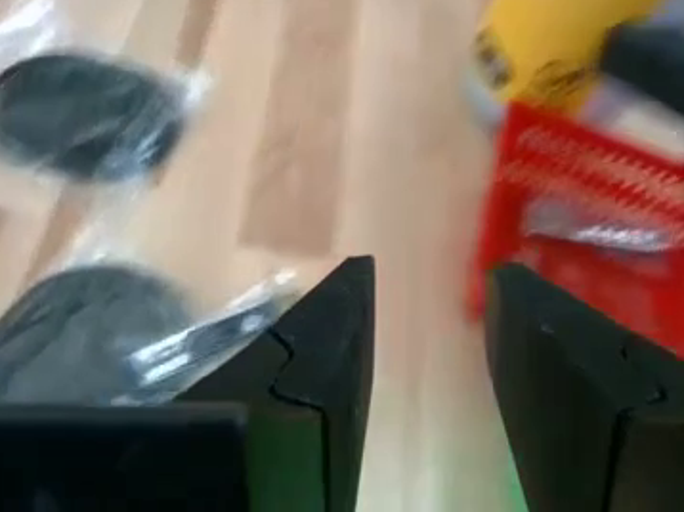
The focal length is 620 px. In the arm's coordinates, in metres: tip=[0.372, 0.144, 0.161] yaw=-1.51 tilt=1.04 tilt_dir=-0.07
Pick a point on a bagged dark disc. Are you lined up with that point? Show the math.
Bagged dark disc: pixel (79, 113)
Where the gripper would land if lowered straight down: (302, 486)
Gap right in the image ≈ -0.129 m
Gap up in the image ≈ 0.166 m
Image right, in the arm's axes = (cos(yaw), sin(yaw)) = (cos(-1.51), sin(-1.51)) = (0.061, -0.998)
Image up, in the arm's axes = (-sin(yaw), cos(yaw)) = (0.998, 0.061)
Move = gap right × image right + gap up × image up = -0.129 × (0.061, -0.998) + 0.166 × (0.998, 0.061) = (0.158, 0.139) m
Target = tip + move = (0.372, 0.144) + (0.158, 0.139) = (0.530, 0.283) m
Length of the move = √(0.158² + 0.139²) = 0.210 m
Lined up (within 0.02 m)? 0.210 ≥ 0.02, so no
